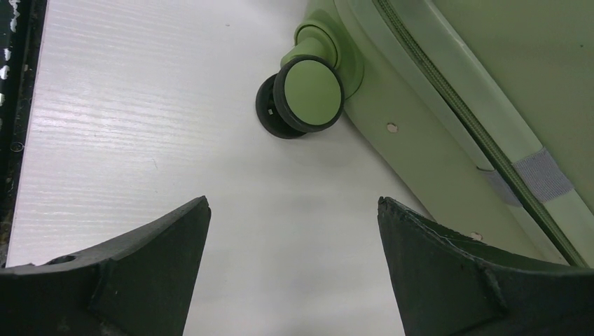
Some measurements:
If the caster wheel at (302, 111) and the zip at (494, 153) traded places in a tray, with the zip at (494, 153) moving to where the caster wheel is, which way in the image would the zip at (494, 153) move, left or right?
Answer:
left
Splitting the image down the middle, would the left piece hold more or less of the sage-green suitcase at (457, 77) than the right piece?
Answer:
less
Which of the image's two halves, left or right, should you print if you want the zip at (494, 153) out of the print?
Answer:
left
